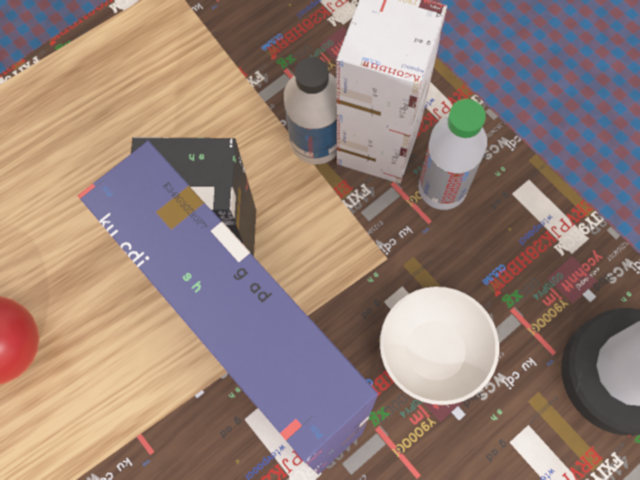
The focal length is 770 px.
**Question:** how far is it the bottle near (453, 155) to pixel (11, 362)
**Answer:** 17.0 in

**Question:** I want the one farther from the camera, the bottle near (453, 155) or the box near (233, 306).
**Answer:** the bottle

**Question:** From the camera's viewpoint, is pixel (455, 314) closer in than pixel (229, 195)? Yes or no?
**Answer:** no

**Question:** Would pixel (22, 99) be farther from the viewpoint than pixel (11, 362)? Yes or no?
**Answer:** yes

